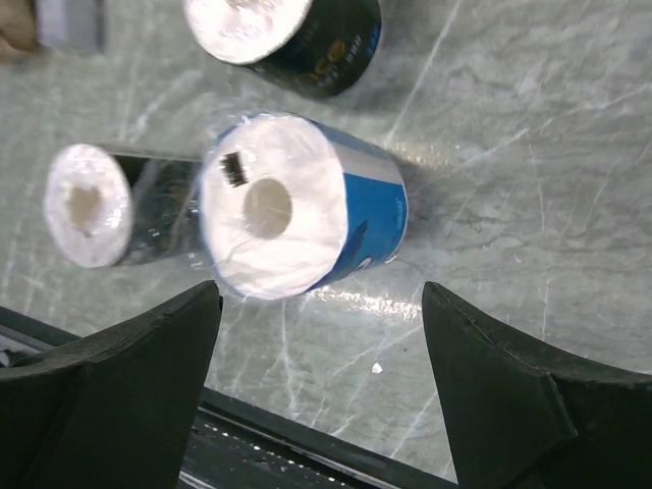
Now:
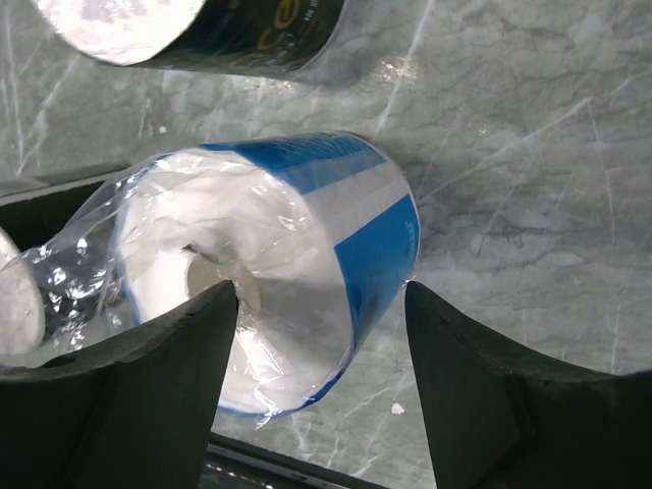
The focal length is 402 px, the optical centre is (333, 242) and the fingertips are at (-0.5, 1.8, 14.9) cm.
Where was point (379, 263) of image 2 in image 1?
[373, 215]
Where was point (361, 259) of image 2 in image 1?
[361, 197]
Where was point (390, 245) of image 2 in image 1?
[382, 207]
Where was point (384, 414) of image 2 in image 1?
[365, 373]
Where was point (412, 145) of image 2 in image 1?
[408, 153]
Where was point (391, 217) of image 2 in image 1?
[387, 189]
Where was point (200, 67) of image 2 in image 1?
[274, 77]
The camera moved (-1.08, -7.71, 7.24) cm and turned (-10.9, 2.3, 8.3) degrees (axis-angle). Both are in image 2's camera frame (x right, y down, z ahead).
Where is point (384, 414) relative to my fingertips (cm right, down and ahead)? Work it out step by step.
In image 1: (365, 373)
Lens distortion: small
Corrected for the turn = (365, 373) rotated by (10.9, -2.3, -8.3) degrees = (360, 288)
Parallax in y = 288 - 414 = -126 px
Pixels from centre = 288 - 242 = 46 px
Depth = (focal length × move down - pixels from centre × move ahead) / parallax = (402 × (-7.71) - 46 × 7.24) / (-126) = (-3099.42 - 333.04) / (-126) = -3432.46 / (-126) = 27.2 cm
Right of the camera = (x - centre x) × depth / focal length = (384 - 333) × 27.2 / 402 = 3.5 cm
Down from the camera = (y - centre y) × depth / focal length = (414 - 242) × 27.2 / 402 = 11.6 cm
Offset = (right, down, depth) - fingertips = (3.5, 11.6, 27.2) - (-0.5, 1.8, 14.9) = (4.0, 9.8, 12.3) cm
Between the fingers? no
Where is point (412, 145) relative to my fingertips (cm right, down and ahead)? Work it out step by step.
In image 1: (408, 153)
Lens distortion: small
Corrected for the turn = (408, 153) rotated by (10.9, -2.3, -8.3) degrees = (376, 60)
Parallax in y = 60 - 145 = -85 px
Pixels from centre = 60 - 242 = -182 px
Depth = (focal length × move down - pixels from centre × move ahead) / parallax = (402 × (-7.71) - (-182) × 7.24) / (-85) = (-3099.42 - (-1317.68)) / (-85) = -1781.74 / (-85) = 21.0 cm
Right of the camera = (x - centre x) × depth / focal length = (412 - 333) × 21.0 / 402 = 4.1 cm
Down from the camera = (y - centre y) × depth / focal length = (145 - 242) × 21.0 / 402 = -5.1 cm
Offset = (right, down, depth) - fingertips = (4.1, -5.1, 21.0) - (-0.5, 1.8, 14.9) = (4.6, -6.9, 6.1) cm
Between the fingers? no
